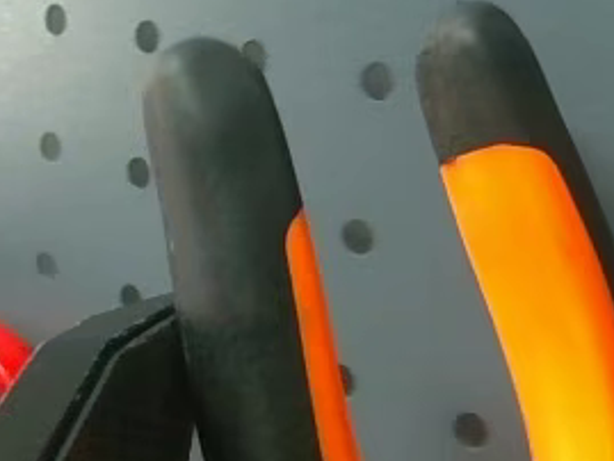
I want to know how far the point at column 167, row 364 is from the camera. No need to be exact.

approx. 3 inches

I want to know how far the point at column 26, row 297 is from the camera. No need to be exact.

approx. 8 inches

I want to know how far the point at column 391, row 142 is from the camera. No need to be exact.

approx. 5 inches

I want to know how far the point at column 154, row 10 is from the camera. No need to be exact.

approx. 7 inches

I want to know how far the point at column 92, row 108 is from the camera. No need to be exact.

approx. 7 inches

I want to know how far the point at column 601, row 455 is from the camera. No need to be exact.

approx. 4 inches

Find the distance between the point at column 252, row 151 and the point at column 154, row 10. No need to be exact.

approx. 4 inches

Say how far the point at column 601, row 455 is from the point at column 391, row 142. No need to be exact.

approx. 2 inches

